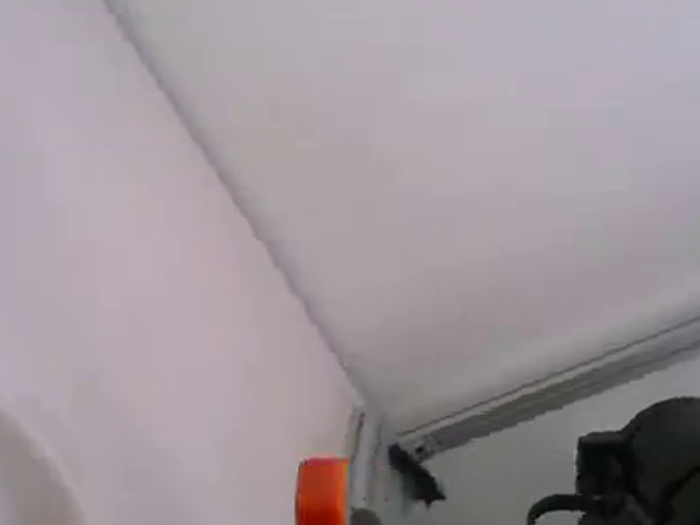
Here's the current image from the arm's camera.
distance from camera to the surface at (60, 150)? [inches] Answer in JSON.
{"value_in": 24.5}
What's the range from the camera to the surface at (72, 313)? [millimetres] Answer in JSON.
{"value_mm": 536}
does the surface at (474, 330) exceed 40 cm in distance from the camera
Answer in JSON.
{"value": true}
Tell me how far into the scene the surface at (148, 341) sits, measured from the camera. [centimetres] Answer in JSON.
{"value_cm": 60.8}
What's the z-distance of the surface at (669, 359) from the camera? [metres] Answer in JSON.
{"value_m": 0.876}
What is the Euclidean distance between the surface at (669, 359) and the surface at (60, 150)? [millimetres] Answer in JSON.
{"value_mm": 753}
